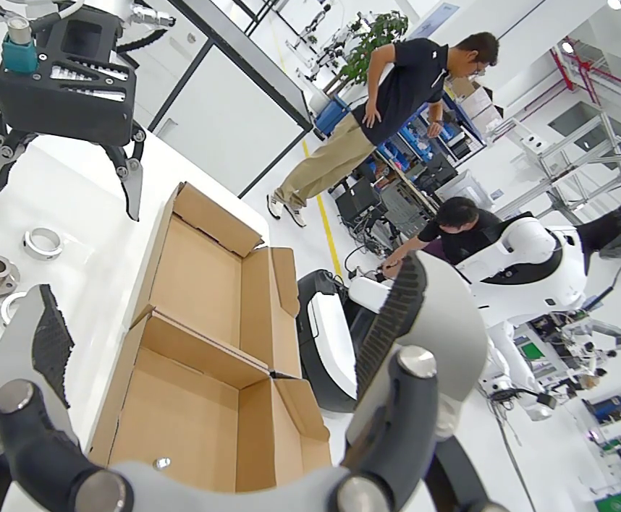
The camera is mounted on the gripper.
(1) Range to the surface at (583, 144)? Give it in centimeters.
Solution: 481.7 centimeters
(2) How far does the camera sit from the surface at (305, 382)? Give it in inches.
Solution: 21.5 inches
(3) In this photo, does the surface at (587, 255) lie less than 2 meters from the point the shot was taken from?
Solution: Yes
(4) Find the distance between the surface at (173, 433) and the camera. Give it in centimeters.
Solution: 40.7 centimeters
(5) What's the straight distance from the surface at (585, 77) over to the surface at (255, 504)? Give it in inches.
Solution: 332.0 inches
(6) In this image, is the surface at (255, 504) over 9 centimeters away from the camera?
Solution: No
